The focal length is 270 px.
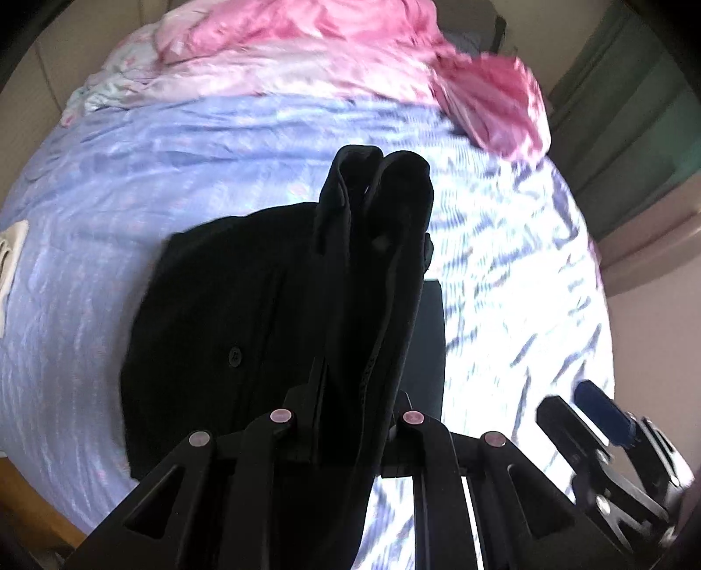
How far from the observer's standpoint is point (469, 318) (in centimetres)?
31.6

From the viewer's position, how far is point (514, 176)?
0.436 m

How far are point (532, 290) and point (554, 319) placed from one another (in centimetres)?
6.7

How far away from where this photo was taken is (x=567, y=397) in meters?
0.304

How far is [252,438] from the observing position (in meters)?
0.064

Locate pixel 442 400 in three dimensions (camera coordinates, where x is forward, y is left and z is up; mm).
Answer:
(280, -110, -120)

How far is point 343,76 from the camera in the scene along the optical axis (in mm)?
357

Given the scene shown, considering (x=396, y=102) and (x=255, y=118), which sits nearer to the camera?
(x=255, y=118)

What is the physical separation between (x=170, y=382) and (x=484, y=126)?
2.055ft

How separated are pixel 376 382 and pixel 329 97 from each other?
0.482m

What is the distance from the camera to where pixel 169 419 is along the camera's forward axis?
17.6 cm

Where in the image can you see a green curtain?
[635,109]

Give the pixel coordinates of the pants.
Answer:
[373, 245]

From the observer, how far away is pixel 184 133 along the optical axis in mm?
302

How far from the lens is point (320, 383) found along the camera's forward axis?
0.090 m

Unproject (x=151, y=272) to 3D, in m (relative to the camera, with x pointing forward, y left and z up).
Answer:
(0.264, 0.239, 0.029)

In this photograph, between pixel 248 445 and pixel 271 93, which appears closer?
pixel 248 445

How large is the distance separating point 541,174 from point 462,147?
0.243 m

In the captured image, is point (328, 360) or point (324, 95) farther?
point (324, 95)
